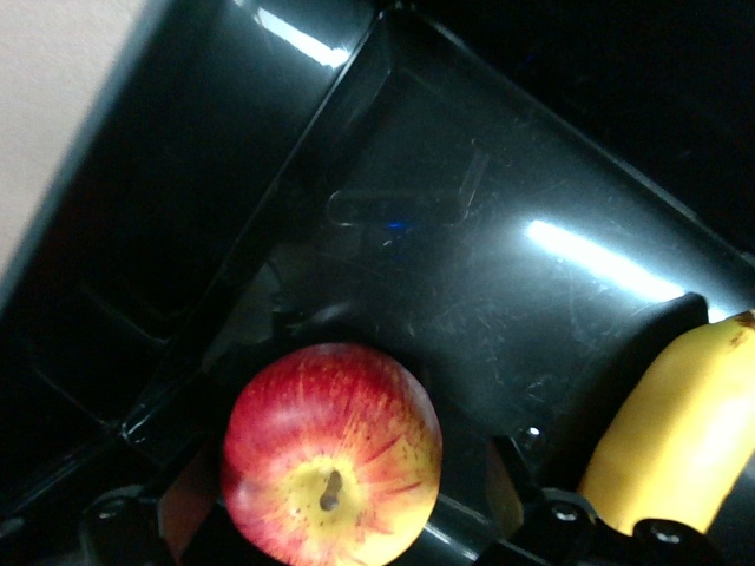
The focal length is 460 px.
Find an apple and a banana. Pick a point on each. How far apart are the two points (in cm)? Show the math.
Apple: at (334, 445), depth ≈ 12.9 cm
Banana: at (673, 454), depth ≈ 15.6 cm
Offset in the image plane ≈ 11.4 cm
Depth offset = 15.6 − 12.9 = 2.7 cm
Total distance = √(offset in the image plane² + depth offset²) = √(11.4² + 2.7²) = 11.7 cm
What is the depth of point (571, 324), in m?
0.19
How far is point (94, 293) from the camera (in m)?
0.12
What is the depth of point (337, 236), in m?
0.19
